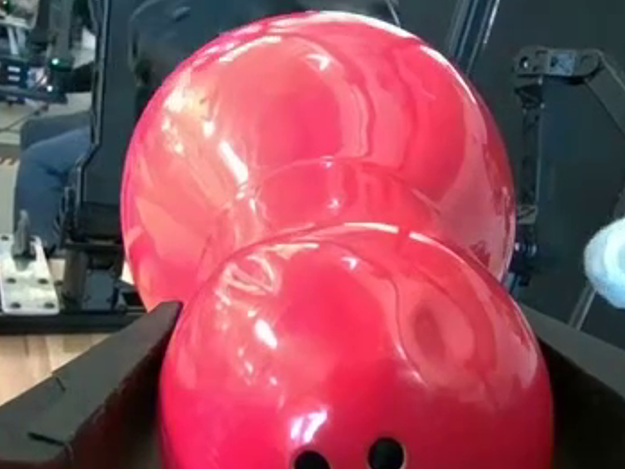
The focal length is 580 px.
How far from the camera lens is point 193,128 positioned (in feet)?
0.356

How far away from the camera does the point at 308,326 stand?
6.8 cm

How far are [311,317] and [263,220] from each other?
30 millimetres

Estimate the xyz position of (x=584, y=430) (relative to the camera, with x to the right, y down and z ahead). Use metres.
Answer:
(0.036, 0.026, 0.078)

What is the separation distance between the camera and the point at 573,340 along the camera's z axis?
0.289 feet

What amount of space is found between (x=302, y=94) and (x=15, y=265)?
0.589 m

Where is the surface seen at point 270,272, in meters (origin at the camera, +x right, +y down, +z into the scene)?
(-0.005, 0.005, 0.074)

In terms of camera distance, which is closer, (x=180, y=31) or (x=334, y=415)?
(x=334, y=415)

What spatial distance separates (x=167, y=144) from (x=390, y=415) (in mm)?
70

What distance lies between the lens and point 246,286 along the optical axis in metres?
0.073

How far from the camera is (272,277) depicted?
7.3cm

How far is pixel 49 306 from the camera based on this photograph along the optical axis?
1.790ft

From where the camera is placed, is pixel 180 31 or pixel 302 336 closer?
pixel 302 336

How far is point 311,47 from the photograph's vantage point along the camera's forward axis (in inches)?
4.30

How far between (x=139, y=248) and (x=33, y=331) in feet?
1.574

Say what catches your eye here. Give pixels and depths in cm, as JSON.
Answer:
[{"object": "shade", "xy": [254, 421], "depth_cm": 6.6}]

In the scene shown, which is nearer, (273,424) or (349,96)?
(273,424)

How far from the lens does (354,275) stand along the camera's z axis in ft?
0.234
